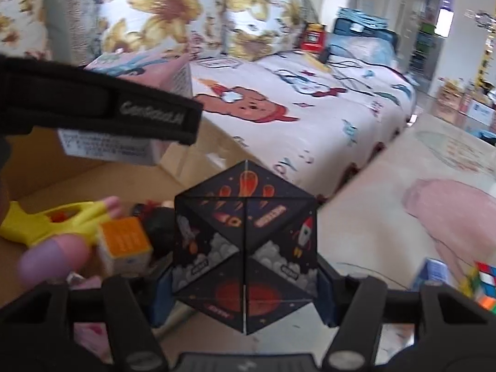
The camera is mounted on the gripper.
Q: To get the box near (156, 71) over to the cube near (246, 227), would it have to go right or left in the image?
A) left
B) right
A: B
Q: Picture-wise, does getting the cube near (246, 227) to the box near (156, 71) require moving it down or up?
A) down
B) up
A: B
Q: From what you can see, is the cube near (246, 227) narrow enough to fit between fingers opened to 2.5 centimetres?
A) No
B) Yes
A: A
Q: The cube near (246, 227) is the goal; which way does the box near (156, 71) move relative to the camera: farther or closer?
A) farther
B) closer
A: B
